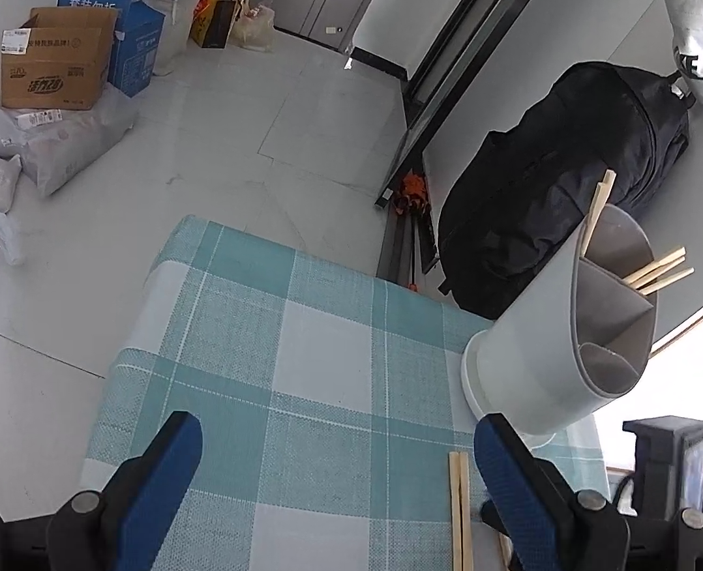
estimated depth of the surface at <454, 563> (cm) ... 21.3
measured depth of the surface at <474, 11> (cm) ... 158.8
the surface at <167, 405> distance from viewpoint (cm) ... 20.5
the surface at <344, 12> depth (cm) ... 198.8
